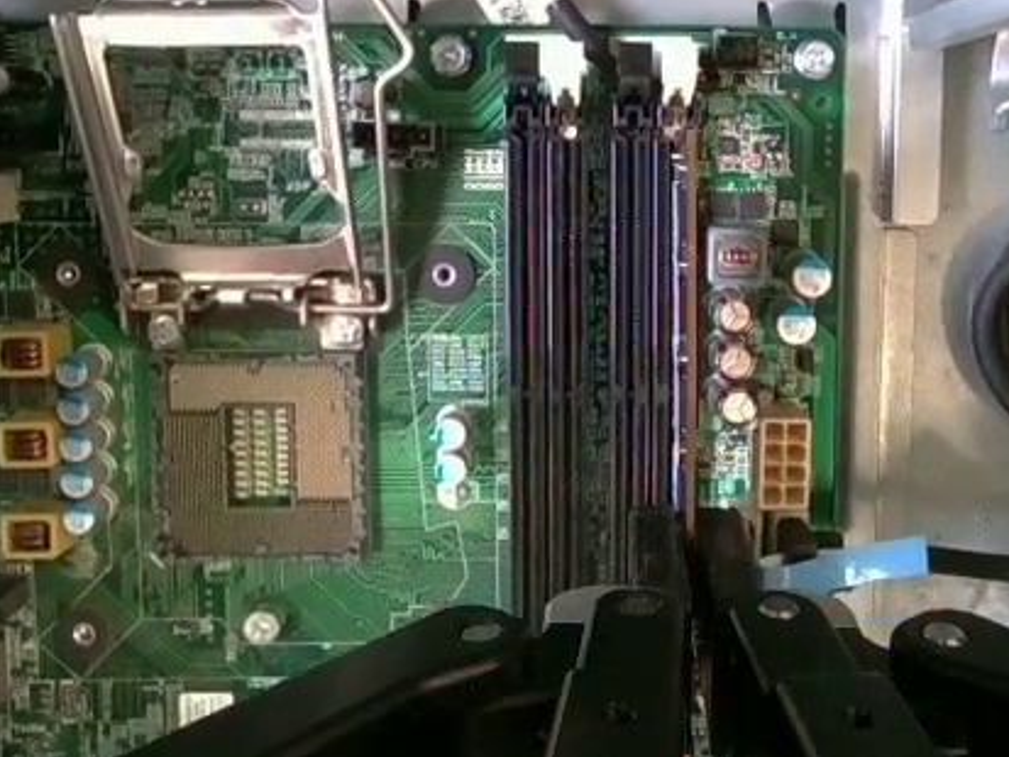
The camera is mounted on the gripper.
**Question:** From the camera's own point of view, is the open processor socket toward its left or right?
**Answer:** left

**Question:** If the open processor socket started tipping sideways toward the ram, which side of the open processor socket, left or right as the camera sees it, would need a brace?
**Answer:** right

**Question:** If the ram must leave the photo by the nearest side, which way does it travel, left or right?
**Answer:** right

